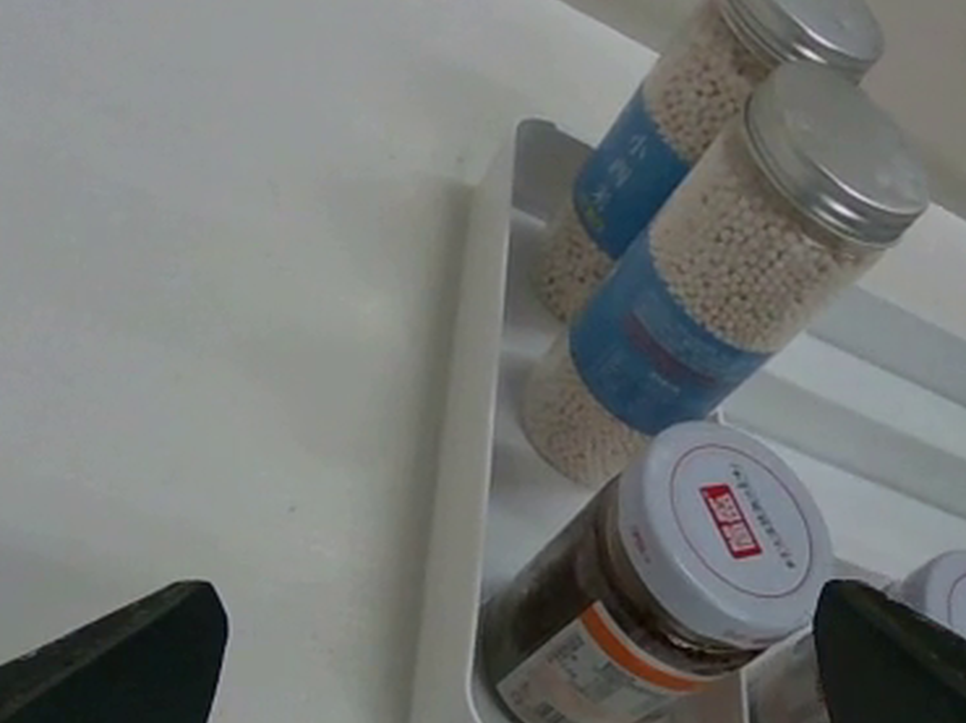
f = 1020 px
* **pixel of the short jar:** x=729, y=536
